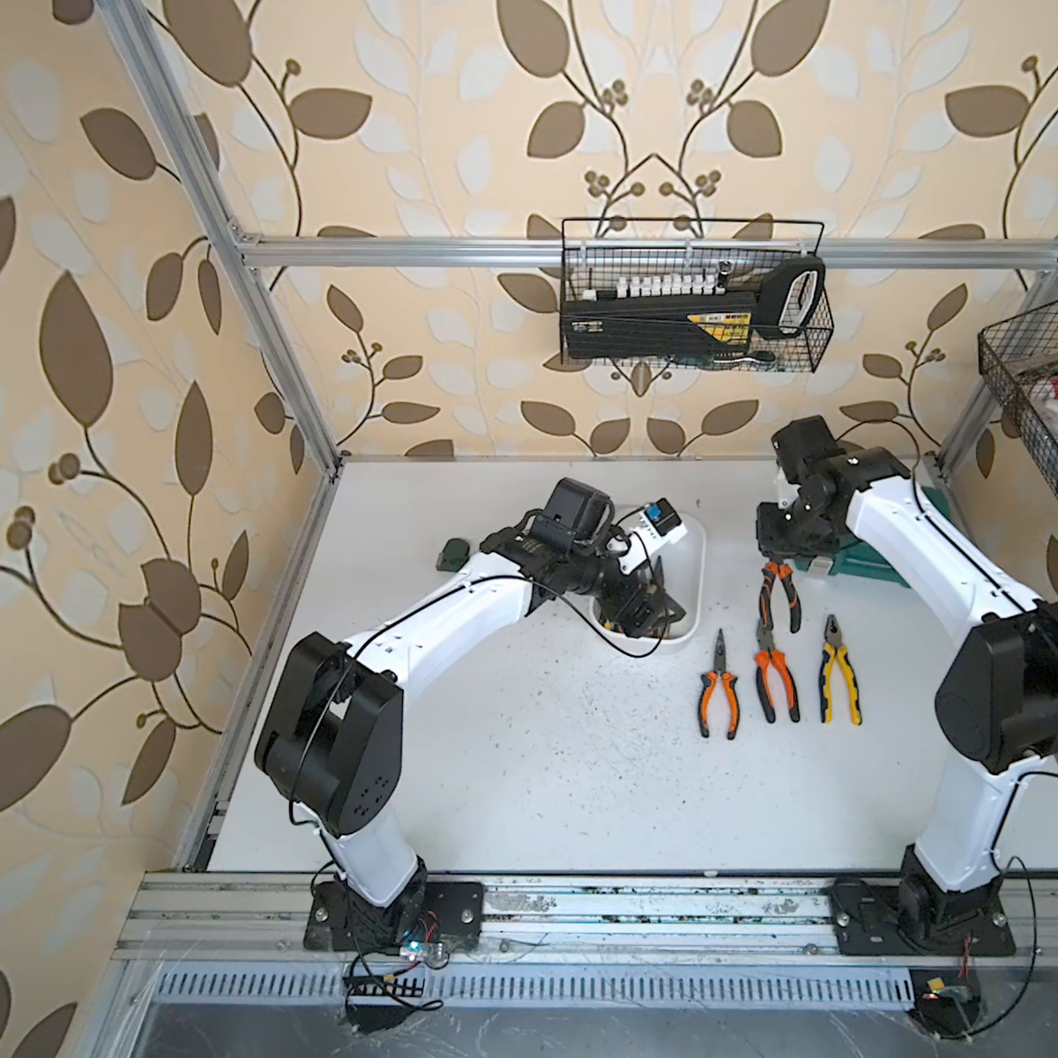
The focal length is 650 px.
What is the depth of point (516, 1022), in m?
0.696
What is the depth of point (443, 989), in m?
0.713
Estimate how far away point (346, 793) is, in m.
0.458
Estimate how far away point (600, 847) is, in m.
0.810
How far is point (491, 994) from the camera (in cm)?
71.3
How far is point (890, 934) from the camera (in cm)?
73.8
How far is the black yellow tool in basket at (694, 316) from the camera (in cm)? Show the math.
Actual size: about 11.2 cm
Edges: (690, 273), (699, 360)
Apparent size = sqrt((699 - 690)^2 + (360 - 273)^2) = 87 px
Depth = focal length * actual size / apparent size = 650 * 11.2 / 87 = 83.7 cm
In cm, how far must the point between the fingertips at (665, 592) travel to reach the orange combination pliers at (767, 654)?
23.0
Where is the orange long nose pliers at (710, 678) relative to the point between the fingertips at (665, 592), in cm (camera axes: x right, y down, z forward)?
7.5, 13.5, 9.8
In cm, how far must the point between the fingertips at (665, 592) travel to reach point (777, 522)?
16.7
